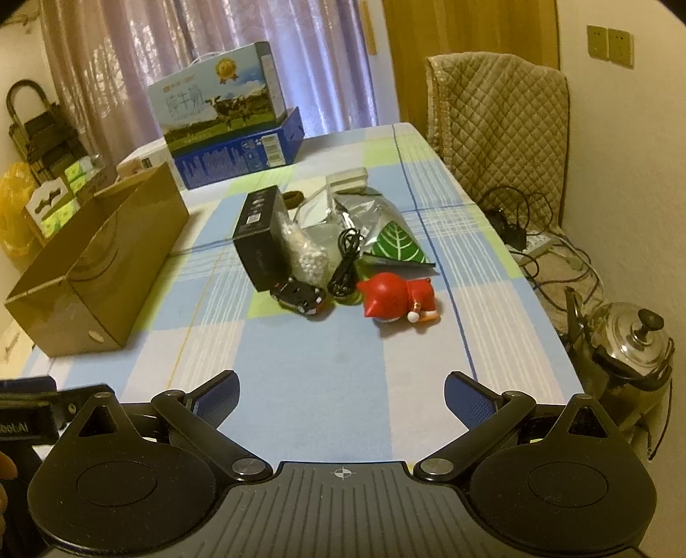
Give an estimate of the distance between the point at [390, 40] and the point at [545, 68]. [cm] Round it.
It's about 44 centimetres.
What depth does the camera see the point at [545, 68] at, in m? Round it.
0.57 metres, roughly.
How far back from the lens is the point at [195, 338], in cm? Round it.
It's roughly 34 centimetres from the lens.
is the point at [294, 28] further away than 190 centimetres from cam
No
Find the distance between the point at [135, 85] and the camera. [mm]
It's 1236 millimetres away.
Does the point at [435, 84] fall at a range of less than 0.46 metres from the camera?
No
